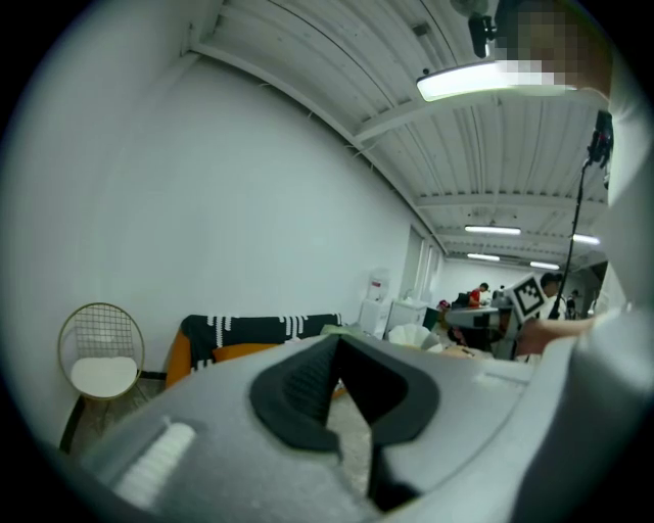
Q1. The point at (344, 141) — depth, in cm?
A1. Close to 203.2 centimetres.

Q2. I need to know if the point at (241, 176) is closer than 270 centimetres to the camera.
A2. Yep

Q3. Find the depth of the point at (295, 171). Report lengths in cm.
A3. Somewhere near 159.4 centimetres.

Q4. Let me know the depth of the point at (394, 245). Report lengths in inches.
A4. It's about 126.6 inches away.

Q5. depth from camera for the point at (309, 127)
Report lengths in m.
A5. About 1.610 metres.

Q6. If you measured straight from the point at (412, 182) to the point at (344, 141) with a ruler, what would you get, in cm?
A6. Looks like 176.0 centimetres.

